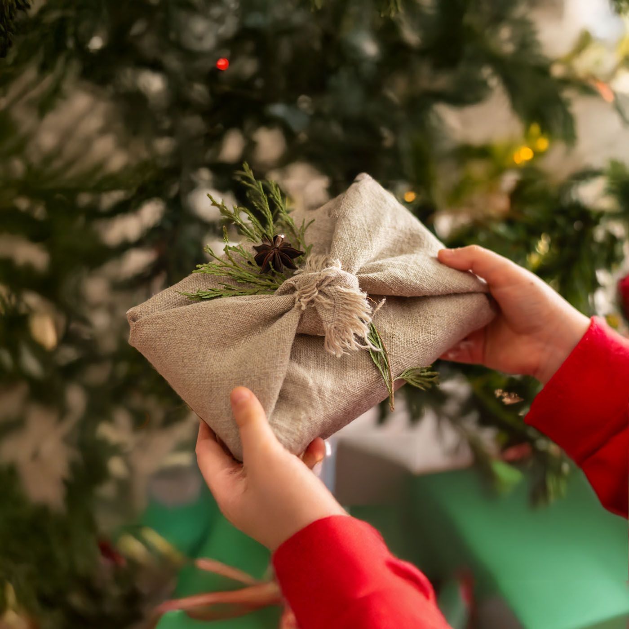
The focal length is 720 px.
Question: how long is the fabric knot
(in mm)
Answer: 65

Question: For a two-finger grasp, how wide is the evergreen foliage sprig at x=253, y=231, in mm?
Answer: 73

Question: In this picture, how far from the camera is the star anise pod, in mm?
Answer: 449

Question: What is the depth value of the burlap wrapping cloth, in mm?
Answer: 426

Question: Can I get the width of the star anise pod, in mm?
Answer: 30

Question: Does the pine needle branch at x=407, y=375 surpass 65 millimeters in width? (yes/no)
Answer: No

